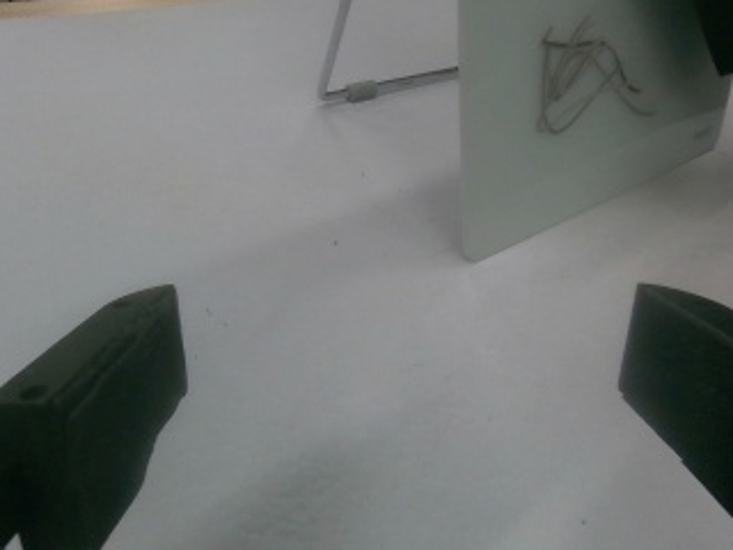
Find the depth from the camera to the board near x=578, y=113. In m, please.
0.217 m.

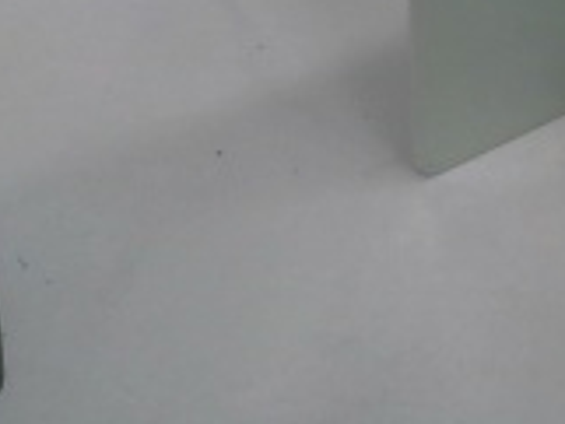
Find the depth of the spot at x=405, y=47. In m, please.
0.257 m.

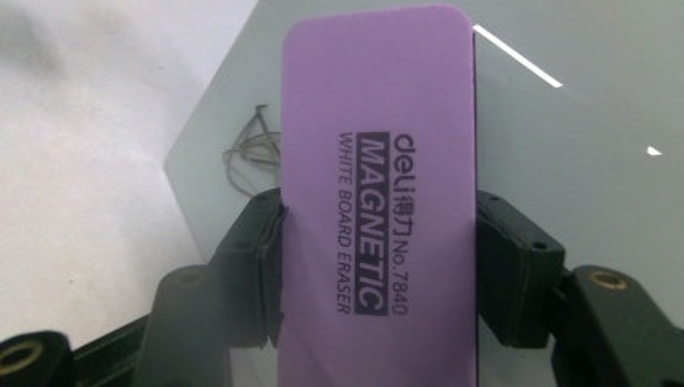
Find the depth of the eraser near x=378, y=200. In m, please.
0.082 m.

